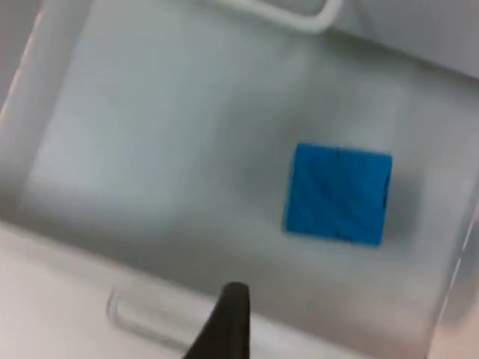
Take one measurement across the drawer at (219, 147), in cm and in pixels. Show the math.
Real size ≈ 31.5 cm
Opposite edges: (15, 76), (464, 233)
Size in the image = √((464 - 15)² + (233 - 76)²) = 476 px
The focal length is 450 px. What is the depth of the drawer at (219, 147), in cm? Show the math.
Depth = focal length · real size / size in the image = 450 · 31.5 / 476 = 29.8 cm
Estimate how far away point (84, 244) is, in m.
0.291
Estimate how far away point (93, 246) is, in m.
0.290
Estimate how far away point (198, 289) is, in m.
0.286
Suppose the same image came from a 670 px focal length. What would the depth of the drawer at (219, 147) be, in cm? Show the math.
Depth = focal length · real size / size in the image = 670 · 31.5 / 476 = 44.3 cm
